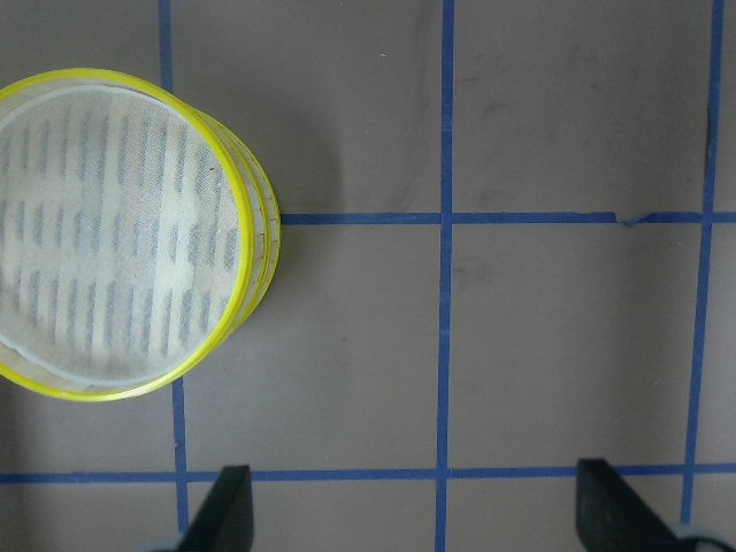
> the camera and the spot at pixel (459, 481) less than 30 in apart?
yes
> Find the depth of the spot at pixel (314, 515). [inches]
19.9 in
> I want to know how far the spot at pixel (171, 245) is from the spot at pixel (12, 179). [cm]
11.7 cm
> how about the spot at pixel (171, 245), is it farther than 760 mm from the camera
no
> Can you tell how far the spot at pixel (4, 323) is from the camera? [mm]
381 mm
